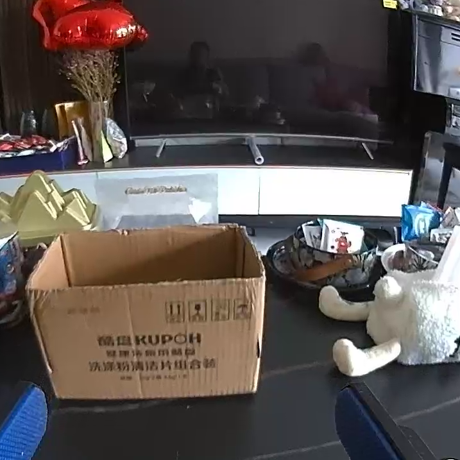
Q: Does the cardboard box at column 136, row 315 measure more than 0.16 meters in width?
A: Yes
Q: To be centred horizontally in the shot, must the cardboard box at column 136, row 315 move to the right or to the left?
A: Right
